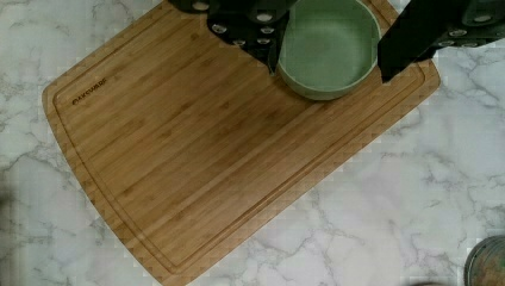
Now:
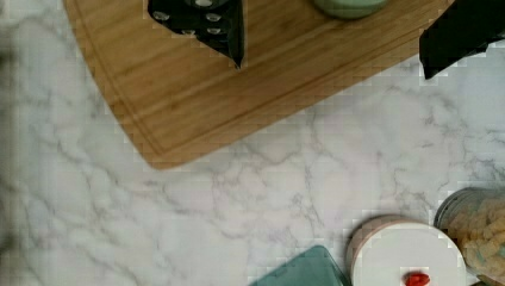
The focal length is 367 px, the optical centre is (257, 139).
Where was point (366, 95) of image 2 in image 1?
[363, 167]
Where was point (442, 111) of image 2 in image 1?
[440, 167]
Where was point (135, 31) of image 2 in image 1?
[128, 151]
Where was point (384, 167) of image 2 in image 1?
[399, 235]
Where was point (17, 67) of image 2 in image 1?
[16, 209]
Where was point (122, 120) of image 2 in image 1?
[128, 244]
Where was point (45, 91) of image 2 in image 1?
[46, 227]
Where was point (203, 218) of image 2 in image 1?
out of view
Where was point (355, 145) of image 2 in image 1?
[366, 219]
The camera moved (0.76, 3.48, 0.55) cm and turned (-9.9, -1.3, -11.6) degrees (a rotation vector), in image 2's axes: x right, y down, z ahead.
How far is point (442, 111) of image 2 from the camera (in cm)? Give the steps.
In image 1: (440, 167)
Lens distortion: small
With the camera's turn undone = (440, 167) rotated by (9.9, 1.3, 11.6) degrees = (446, 141)
Disparity in y = 141 − 111 = 30 px
Pixels from centre = 141 − 139 = 2 px
Depth = (focal length × move down − pixels from centre × move ahead) / disparity = (367 × 3.48 − 2 × 0.55) / 30 = (1277.16 − 1.1) / 30 = 1276.06 / 30 = 42.5 cm
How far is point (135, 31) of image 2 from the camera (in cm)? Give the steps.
In image 1: (128, 151)
Lens distortion: small
With the camera's turn undone = (128, 151) rotated by (9.9, 1.3, 11.6) degrees = (142, 62)
Disparity in y = 62 − 31 = 31 px
Pixels from centre = 62 − 139 = -77 px
Depth = (focal length × move down − pixels from centre × move ahead) / disparity = (367 × 3.48 − (-77) × 0.55) / 31 = (1277.16 − (-42.35)) / 31 = 1319.51 / 31 = 42.6 cm
